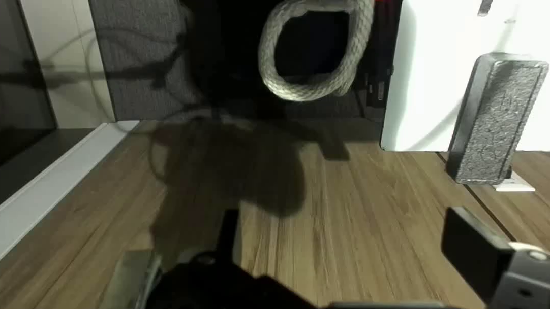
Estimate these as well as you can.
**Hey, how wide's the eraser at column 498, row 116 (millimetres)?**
65 millimetres.

